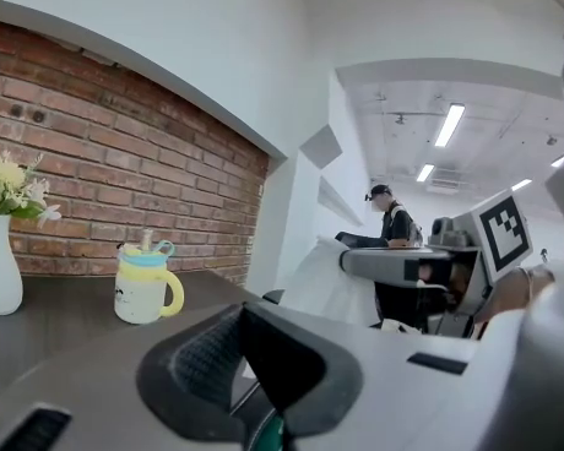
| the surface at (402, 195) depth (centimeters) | 573.9 |
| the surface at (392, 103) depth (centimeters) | 260.5 |
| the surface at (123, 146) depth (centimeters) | 40.5 |
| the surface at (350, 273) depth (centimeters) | 19.0 |
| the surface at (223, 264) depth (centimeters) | 91.5 |
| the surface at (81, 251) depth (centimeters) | 34.3 |
